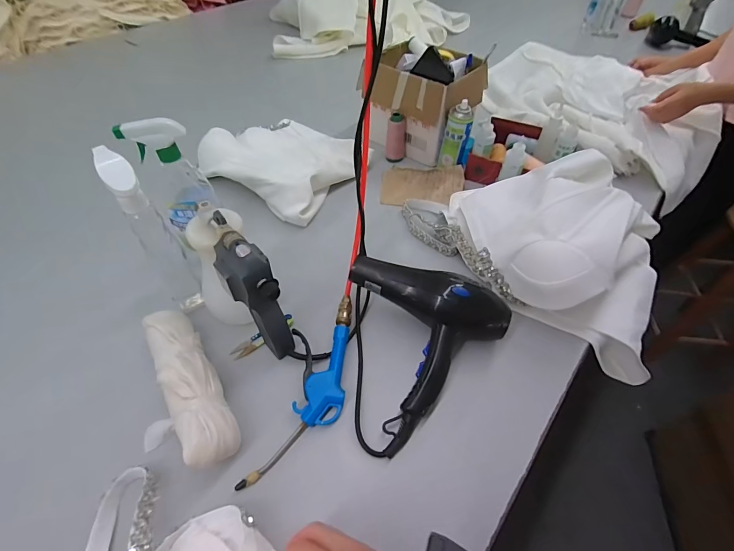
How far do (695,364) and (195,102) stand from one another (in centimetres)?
225.8

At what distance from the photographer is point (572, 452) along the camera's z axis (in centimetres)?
122.8

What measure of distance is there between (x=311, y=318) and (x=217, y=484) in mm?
269

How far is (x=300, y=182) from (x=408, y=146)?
301 mm

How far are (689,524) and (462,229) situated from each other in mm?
1087

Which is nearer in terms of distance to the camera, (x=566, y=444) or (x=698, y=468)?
(x=698, y=468)

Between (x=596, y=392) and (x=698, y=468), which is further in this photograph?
(x=596, y=392)

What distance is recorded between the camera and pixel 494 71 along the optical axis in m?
1.222

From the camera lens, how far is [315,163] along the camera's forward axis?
77.7cm

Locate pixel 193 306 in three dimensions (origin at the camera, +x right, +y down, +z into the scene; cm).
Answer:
(-28.5, 5.0, 59.3)

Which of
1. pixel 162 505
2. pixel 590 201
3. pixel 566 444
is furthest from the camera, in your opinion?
pixel 566 444

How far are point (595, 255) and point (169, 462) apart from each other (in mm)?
616

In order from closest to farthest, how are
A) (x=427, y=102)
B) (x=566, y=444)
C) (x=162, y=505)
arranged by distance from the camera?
(x=162, y=505) < (x=427, y=102) < (x=566, y=444)

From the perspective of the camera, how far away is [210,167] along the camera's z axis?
78.5 centimetres

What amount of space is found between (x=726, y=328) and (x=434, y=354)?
1.618 metres

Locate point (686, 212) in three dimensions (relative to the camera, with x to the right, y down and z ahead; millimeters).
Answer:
(1090, -214, 1235)

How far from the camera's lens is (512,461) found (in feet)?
1.477

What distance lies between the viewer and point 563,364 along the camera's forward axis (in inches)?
21.17

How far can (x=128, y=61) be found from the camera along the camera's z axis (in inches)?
48.65

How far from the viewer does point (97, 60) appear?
4.018 feet

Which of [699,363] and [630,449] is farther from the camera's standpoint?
[699,363]

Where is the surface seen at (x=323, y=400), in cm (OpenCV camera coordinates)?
(-5.8, 16.7, 48.3)

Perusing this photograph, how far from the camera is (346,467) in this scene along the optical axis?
1.467 feet
